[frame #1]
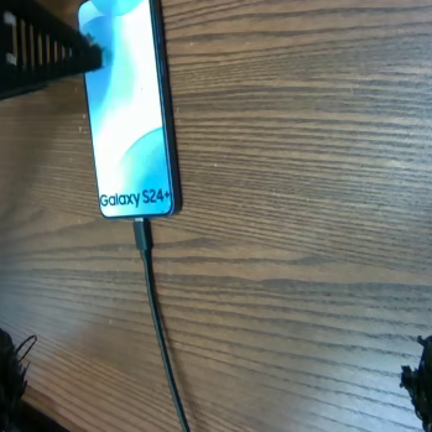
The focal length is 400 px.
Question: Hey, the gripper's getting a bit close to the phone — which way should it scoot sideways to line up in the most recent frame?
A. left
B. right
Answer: A

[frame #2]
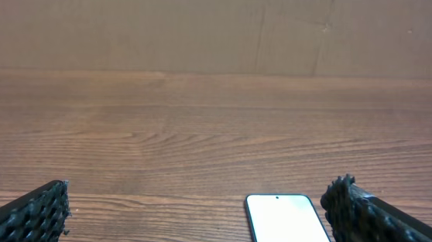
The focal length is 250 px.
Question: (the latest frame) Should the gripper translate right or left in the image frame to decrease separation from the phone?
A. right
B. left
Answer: A

